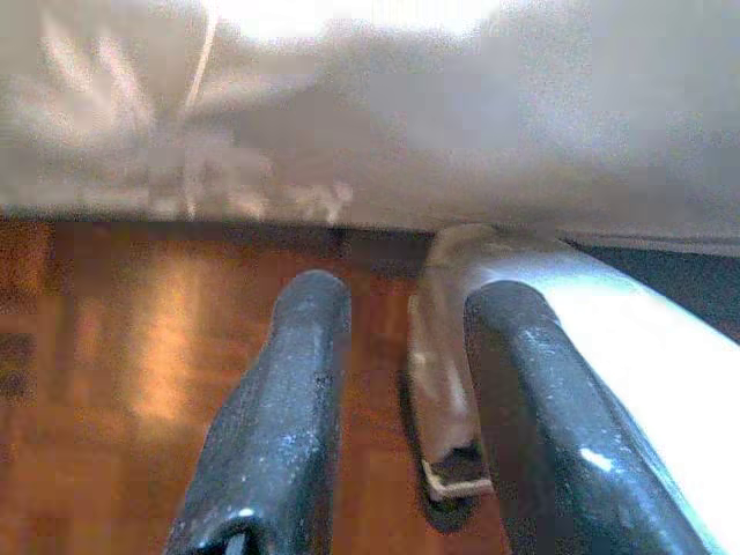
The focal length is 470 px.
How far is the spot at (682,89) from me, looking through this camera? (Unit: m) 0.126 metres
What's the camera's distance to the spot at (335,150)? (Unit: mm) 158 millimetres
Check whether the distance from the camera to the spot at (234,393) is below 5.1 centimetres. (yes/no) No
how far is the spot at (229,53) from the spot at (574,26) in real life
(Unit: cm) 8.6 centimetres
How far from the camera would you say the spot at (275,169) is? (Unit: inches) 6.8 inches
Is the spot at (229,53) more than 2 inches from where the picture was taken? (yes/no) Yes
